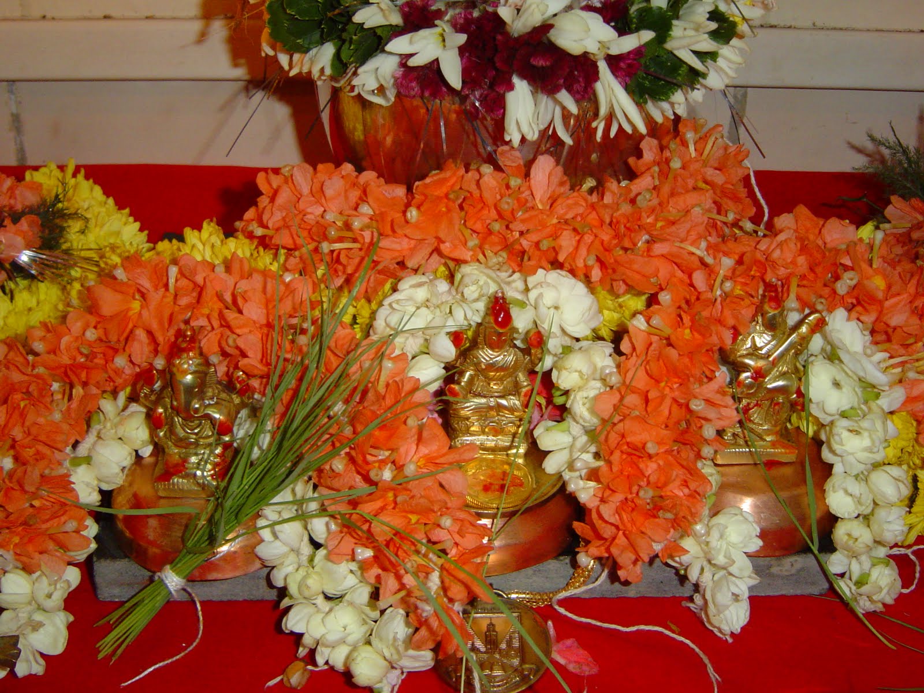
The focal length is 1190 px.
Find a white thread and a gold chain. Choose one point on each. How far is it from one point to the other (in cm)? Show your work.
White thread: pixel (175, 591), depth ~ 48.6 cm
Gold chain: pixel (550, 596), depth ~ 50.4 cm
Difference across the image ~ 15.5 cm
Depth difference = 50.4 - 48.6 = 1.8 cm
Straight-line distance = sqrt(difference across the image**2 + depth difference**2) = sqrt(15.5**2 + 1.8**2) = 15.6 cm
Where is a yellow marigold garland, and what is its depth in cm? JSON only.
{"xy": [216, 248], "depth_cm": 54.4}
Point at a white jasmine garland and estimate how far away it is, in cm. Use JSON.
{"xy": [721, 568], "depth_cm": 49.8}
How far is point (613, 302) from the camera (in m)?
0.535
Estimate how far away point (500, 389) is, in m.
0.517
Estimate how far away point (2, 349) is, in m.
0.510
